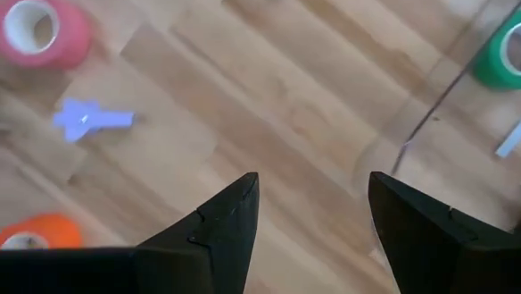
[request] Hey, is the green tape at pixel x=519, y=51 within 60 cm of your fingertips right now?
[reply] Yep
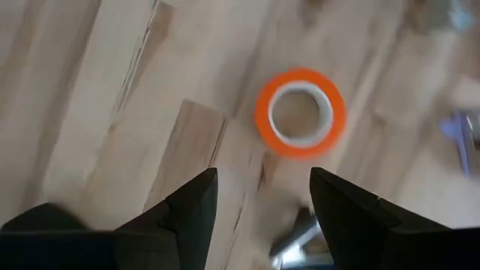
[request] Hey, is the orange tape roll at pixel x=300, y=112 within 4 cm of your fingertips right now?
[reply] Nope
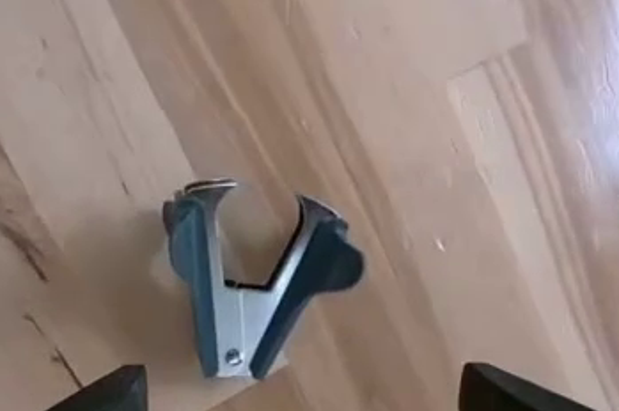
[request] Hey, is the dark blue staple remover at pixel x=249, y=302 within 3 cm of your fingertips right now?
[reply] Nope
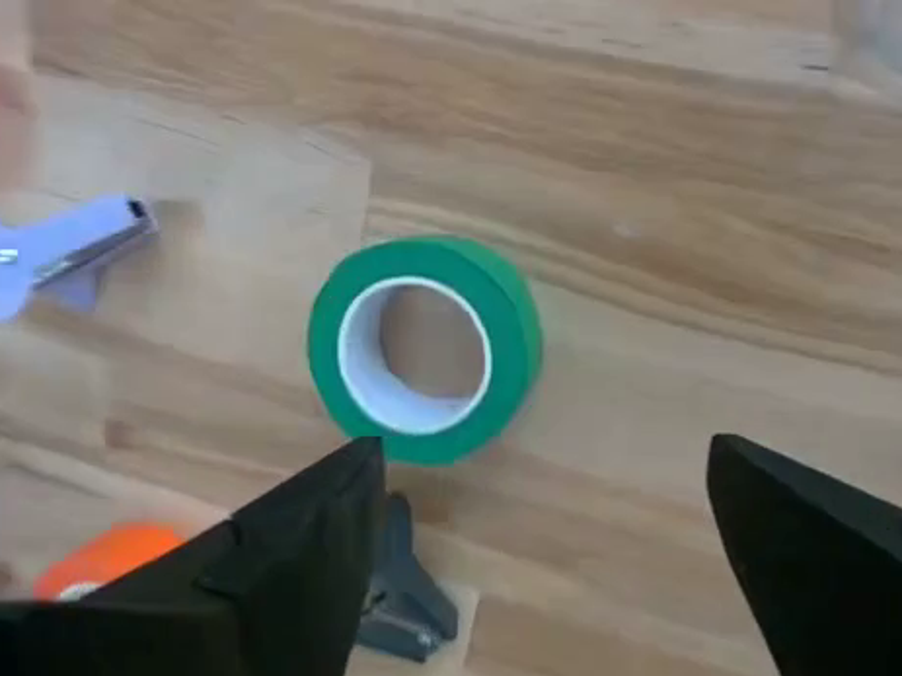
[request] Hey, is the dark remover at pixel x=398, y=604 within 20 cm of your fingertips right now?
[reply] Yep
